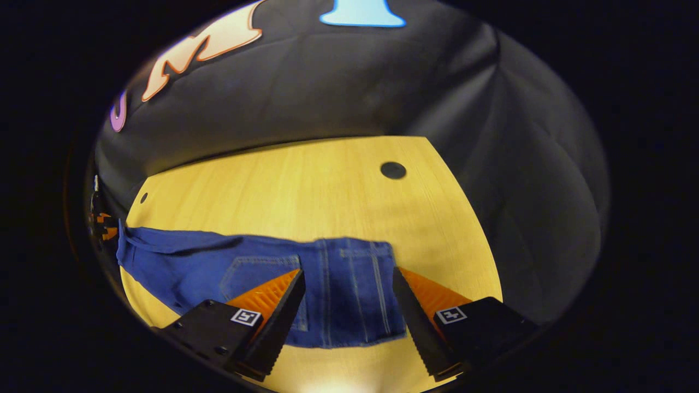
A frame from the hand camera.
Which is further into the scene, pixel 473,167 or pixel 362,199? pixel 473,167
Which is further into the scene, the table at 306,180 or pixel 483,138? pixel 483,138
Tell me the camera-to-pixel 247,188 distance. around 0.265m
